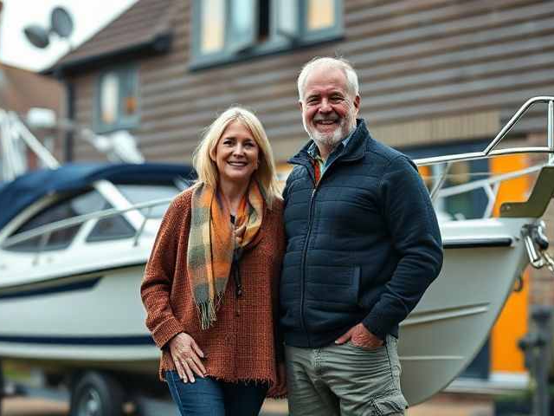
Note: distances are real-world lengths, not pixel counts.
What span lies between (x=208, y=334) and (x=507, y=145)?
20.9 feet

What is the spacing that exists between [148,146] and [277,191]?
9.23 metres

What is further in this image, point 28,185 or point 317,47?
point 317,47

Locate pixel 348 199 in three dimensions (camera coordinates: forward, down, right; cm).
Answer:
(327, -3, 28)

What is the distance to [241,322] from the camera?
340 cm

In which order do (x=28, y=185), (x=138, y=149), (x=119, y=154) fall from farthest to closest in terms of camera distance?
(x=138, y=149), (x=119, y=154), (x=28, y=185)

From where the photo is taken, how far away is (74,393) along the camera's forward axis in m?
6.81

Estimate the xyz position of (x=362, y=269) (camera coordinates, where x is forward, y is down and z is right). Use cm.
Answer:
(323, 24, 33)

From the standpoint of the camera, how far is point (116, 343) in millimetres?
6170

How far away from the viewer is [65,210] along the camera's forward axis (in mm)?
7531

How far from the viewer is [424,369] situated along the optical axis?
4.99 metres

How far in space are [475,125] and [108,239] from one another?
14.9ft

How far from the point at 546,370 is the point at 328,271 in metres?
3.98

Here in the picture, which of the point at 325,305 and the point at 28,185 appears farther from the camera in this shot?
the point at 28,185

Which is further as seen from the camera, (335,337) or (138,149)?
(138,149)

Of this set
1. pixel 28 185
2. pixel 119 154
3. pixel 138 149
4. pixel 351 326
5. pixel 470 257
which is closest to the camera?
pixel 351 326

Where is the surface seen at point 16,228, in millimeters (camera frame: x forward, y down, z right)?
(7959, 196, -2513)

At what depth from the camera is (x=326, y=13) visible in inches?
417

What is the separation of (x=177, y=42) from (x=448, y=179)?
5021 mm

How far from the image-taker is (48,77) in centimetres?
1436

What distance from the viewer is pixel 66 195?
7.53 meters

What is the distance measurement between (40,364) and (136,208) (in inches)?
108

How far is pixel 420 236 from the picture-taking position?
3.13 metres
